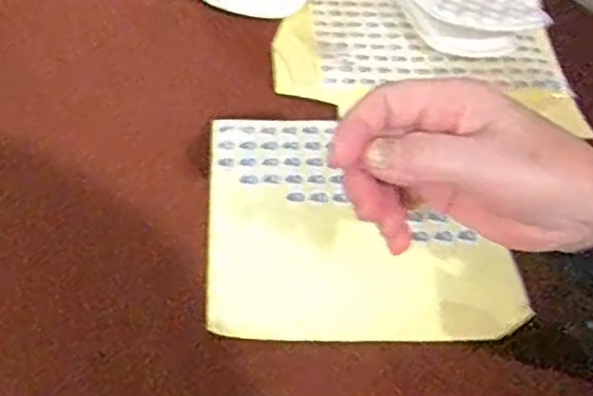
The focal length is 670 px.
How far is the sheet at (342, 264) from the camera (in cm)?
39.3
